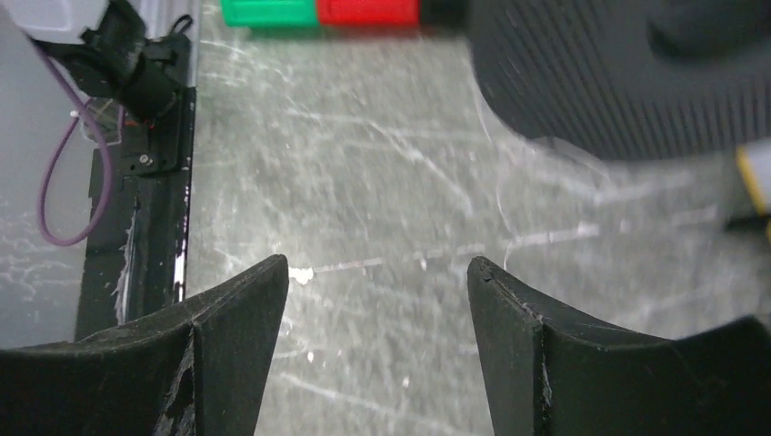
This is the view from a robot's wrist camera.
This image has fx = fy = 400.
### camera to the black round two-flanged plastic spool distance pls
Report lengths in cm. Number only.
18.2

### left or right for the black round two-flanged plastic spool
right

